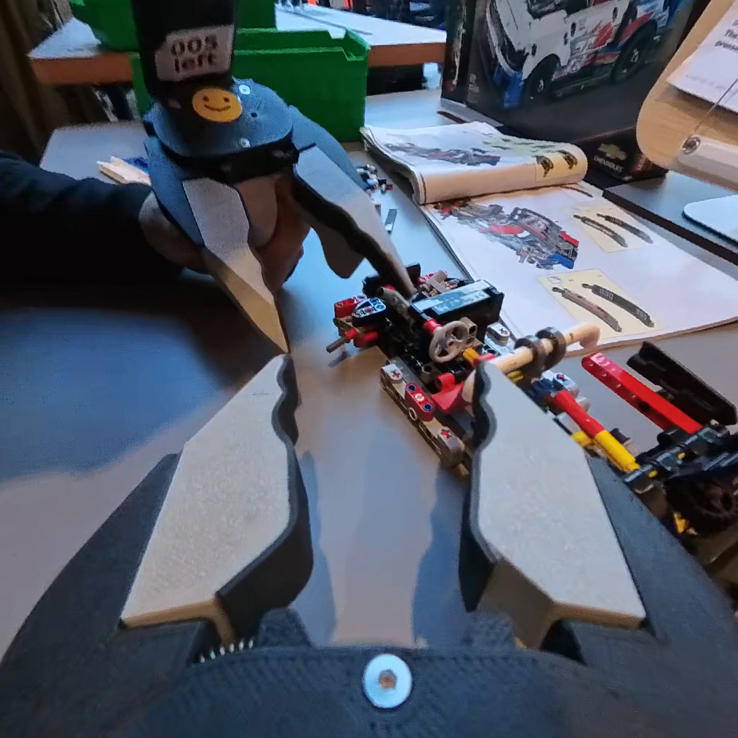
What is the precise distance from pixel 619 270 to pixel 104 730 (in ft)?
1.292

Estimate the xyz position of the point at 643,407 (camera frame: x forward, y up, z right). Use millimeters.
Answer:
(174, -18, 123)

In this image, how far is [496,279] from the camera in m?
0.330

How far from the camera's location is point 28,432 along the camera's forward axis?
23.4cm

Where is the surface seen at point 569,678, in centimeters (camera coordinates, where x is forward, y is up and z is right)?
(4.6, -3.8, 2.5)

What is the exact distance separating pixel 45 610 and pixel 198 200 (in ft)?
0.652

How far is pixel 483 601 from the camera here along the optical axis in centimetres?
7.1

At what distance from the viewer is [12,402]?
0.251 m

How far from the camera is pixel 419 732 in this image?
0.137 feet

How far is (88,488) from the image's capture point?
20.4 centimetres

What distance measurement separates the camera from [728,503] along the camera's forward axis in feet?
0.420

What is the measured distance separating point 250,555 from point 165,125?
0.779 ft

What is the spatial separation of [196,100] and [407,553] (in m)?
0.257

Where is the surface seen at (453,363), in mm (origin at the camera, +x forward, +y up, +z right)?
(221, 1, 48)

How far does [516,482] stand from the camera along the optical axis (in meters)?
0.081

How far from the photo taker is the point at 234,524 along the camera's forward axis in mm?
73

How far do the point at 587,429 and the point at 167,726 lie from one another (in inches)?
6.61

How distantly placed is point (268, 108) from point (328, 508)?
223 millimetres
